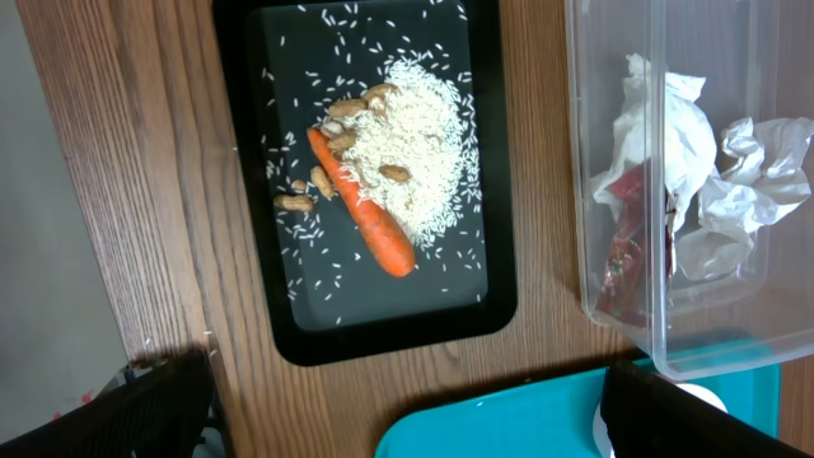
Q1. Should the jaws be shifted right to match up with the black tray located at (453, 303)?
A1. yes

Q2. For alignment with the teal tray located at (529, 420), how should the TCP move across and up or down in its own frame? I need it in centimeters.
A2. right by 11.6 centimeters and down by 26.2 centimeters

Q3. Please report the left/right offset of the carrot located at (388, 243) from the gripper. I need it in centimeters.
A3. left by 1.5 centimeters

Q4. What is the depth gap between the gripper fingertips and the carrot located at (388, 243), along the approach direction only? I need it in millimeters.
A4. about 205 millimeters

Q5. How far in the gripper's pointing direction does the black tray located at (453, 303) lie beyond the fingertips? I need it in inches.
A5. about 8.7 inches

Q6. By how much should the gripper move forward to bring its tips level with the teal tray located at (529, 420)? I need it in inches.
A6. about 7.9 inches

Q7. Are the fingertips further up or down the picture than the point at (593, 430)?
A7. up

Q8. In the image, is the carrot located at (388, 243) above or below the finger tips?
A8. above

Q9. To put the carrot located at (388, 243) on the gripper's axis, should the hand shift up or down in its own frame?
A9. down

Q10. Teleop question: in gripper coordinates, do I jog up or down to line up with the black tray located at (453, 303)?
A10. down

